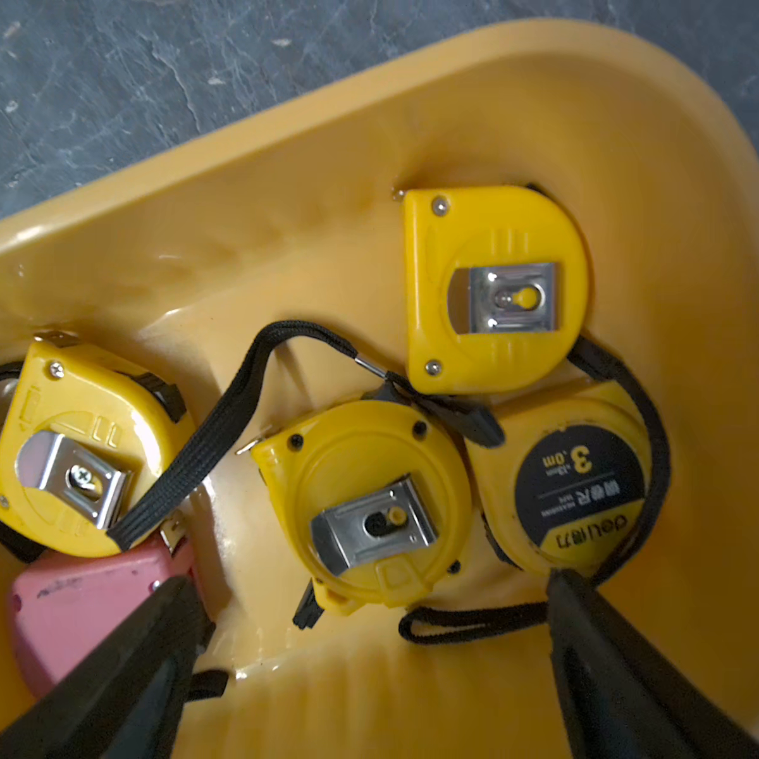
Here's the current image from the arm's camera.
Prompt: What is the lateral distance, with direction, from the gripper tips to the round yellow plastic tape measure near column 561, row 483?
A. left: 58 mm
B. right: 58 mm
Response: B

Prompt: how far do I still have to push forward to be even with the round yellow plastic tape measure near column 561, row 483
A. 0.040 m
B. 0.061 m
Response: A

